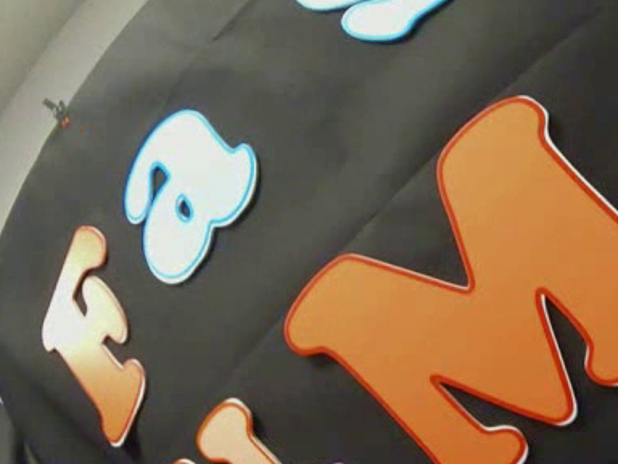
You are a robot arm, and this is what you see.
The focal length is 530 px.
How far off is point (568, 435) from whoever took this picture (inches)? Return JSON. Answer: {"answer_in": 16.4}
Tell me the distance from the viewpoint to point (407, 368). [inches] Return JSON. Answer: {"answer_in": 19.6}
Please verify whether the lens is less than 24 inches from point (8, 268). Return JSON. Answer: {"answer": false}
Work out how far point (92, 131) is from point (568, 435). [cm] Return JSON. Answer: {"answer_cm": 96.8}
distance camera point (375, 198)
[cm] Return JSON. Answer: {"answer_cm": 56.0}
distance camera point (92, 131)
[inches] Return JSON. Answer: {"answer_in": 36.9}
